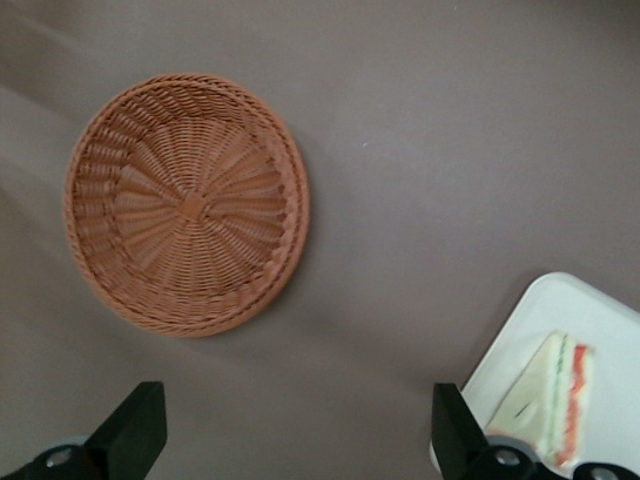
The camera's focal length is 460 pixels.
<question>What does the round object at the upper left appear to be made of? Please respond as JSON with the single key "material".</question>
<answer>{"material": "wicker"}</answer>
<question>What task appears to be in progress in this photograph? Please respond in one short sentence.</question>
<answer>The gripper appears to be handling or approaching the item on the white surface at the lower right.</answer>
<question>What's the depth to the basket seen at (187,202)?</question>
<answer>55.3 cm</answer>
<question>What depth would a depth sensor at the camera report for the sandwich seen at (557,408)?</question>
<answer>49.5 cm</answer>
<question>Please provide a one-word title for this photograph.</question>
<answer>Gripper</answer>
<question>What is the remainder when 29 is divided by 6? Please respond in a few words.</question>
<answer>The remainder is five.</answer>
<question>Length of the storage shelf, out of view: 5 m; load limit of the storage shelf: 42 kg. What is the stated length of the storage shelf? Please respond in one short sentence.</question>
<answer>The stated length of the storage shelf is 5 m.</answer>
